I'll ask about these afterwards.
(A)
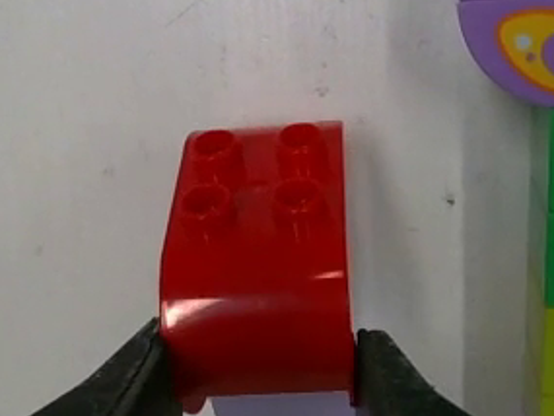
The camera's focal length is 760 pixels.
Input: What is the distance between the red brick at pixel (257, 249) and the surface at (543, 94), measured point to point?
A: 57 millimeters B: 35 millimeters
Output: A
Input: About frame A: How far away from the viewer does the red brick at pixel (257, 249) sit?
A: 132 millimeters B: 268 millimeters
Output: A
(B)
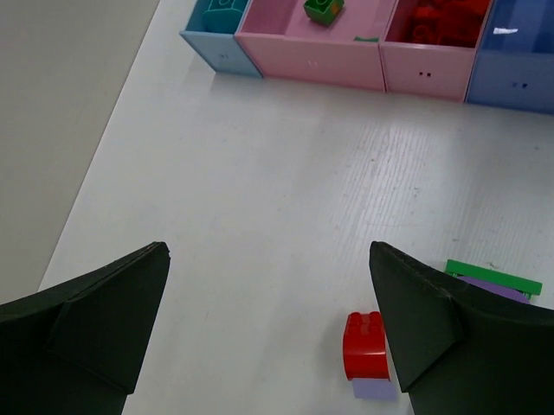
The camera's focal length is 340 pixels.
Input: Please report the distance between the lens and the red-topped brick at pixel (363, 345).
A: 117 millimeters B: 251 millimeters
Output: B
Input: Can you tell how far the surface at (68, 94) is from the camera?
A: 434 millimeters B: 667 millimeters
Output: A
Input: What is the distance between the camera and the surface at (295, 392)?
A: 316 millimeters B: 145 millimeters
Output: A
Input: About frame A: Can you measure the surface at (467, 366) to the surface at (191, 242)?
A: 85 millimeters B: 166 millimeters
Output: A
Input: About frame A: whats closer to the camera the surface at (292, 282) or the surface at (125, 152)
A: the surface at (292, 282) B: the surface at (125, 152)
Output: A
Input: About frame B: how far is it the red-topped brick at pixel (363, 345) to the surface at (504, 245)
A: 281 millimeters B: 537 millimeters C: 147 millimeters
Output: C
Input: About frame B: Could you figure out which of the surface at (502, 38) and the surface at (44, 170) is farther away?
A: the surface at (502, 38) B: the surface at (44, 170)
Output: B
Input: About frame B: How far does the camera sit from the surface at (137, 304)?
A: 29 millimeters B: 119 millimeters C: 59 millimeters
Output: B
